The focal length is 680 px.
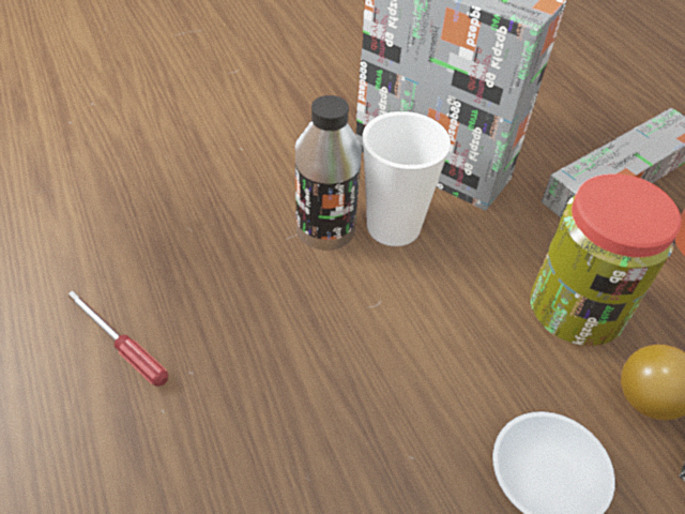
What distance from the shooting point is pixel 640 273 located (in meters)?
0.492

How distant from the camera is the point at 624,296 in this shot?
1.679ft

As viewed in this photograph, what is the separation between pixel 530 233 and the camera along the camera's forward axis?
653 millimetres

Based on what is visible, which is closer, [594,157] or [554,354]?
[554,354]

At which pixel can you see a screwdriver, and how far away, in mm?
(126, 347), 534 mm

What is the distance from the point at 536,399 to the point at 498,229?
0.184 meters

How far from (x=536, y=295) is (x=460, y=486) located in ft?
0.586

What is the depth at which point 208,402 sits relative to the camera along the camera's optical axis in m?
0.521

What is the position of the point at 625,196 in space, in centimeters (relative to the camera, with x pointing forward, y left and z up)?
(50.5, -21.1, 4.5)

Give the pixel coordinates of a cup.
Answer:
(401, 184)

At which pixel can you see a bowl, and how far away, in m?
[552, 466], 0.495 m

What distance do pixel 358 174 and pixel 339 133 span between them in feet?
0.153

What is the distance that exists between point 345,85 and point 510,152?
246 millimetres

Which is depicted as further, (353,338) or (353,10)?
(353,10)

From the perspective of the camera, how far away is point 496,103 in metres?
0.583

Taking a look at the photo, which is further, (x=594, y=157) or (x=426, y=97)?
(x=594, y=157)

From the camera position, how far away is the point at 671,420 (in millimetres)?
528

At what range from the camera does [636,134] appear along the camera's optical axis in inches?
27.54

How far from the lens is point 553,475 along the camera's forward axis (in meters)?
0.490

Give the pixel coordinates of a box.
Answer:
[624,155]

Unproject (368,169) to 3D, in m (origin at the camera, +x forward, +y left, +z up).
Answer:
(0.576, -0.022, 0.074)
